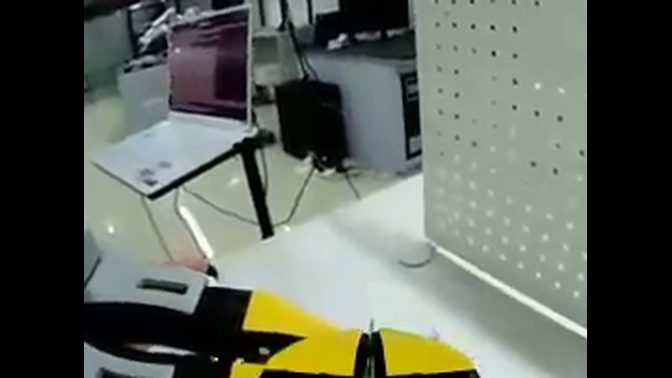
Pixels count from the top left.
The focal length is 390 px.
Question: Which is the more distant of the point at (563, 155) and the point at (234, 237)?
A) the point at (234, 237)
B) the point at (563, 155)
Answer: A)

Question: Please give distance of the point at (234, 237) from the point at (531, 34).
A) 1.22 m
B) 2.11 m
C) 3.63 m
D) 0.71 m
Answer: B)

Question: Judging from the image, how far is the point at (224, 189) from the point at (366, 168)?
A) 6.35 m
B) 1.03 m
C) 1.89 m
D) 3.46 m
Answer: B)

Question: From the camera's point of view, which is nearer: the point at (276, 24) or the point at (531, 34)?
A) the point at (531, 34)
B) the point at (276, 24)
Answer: A)

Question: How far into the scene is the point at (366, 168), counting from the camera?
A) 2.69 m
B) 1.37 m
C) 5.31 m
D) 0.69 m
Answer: A)

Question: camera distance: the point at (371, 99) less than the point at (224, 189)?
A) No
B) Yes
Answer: B)

